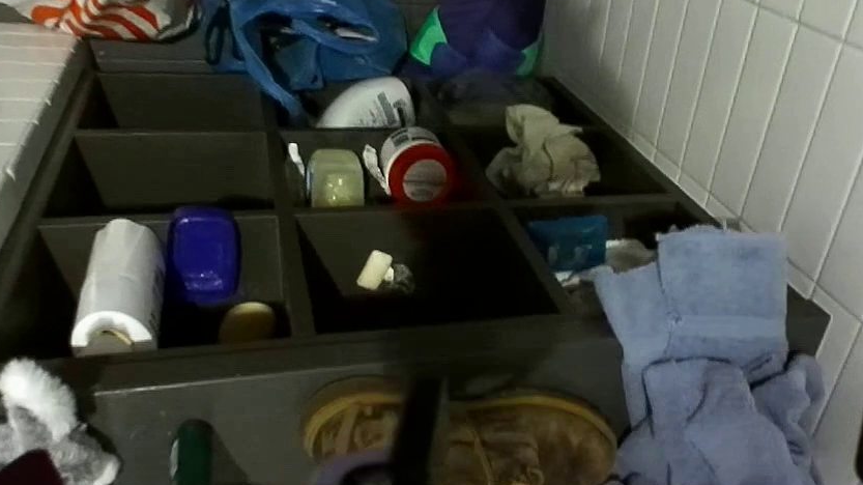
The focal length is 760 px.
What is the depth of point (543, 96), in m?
1.24
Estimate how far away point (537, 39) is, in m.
1.42
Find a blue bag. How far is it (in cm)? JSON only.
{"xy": [301, 13], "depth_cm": 108.0}
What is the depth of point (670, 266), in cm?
71.7
